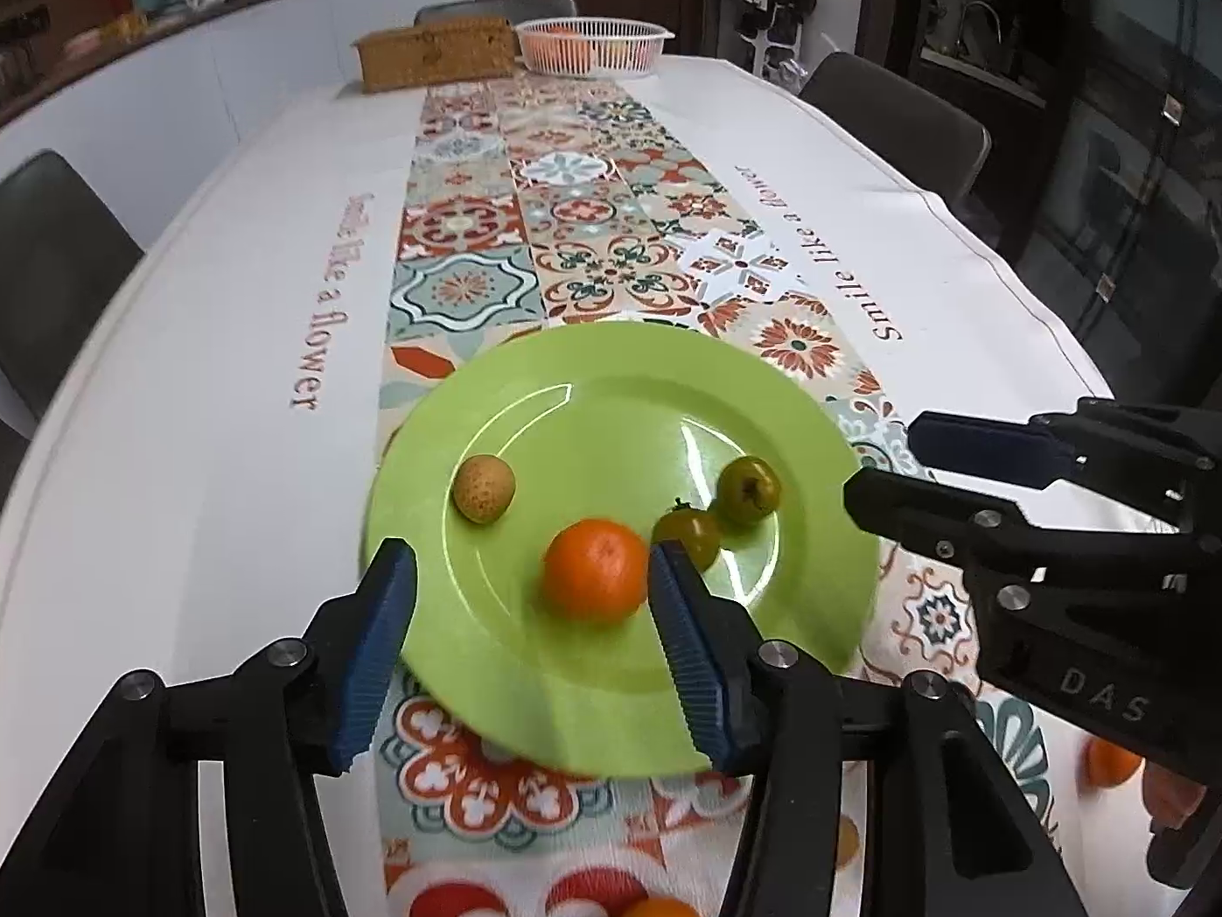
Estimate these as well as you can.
<question>Not the length, the width: how wide is the pale speckled fruit? Answer in a sentence.</question>
<answer>The physical width of the pale speckled fruit comes out to 0.025 metres.</answer>
<question>Can you tell how far the glossy lime plate at [801, 433] is from the camera? Answer in a sentence.</question>
<answer>From the lens, the glossy lime plate at [801, 433] is about 0.236 metres away.</answer>
<question>Find the distance between the green plate at [539, 678] and the camera. Answer in a sentence.</question>
<answer>The range from the camera to the green plate at [539, 678] is 0.177 metres.</answer>
<question>If you measured straight from the green plate at [539, 678] to the cloth-covered desk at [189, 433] with a ruler, what would you get? Answer in a sentence.</question>
<answer>The distance separating the green plate at [539, 678] and the cloth-covered desk is roughly 0.249 metres.</answer>
